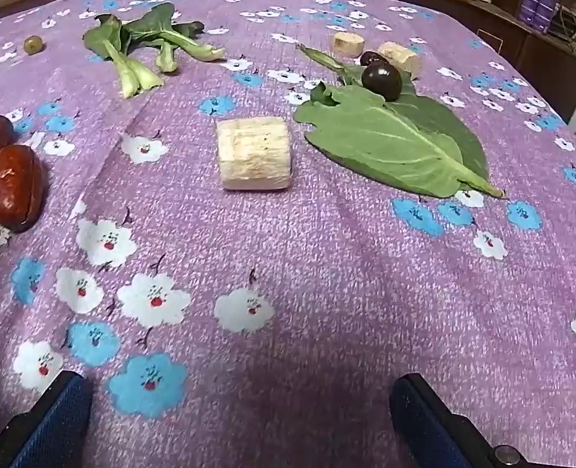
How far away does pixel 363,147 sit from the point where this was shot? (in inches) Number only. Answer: 7.5
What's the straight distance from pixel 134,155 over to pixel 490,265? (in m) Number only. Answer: 0.186
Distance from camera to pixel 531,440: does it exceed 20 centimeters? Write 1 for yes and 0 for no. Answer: 0
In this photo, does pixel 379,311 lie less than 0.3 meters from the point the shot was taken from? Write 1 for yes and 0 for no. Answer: 1
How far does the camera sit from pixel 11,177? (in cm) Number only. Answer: 13.2
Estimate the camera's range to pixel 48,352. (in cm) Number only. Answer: 10.5
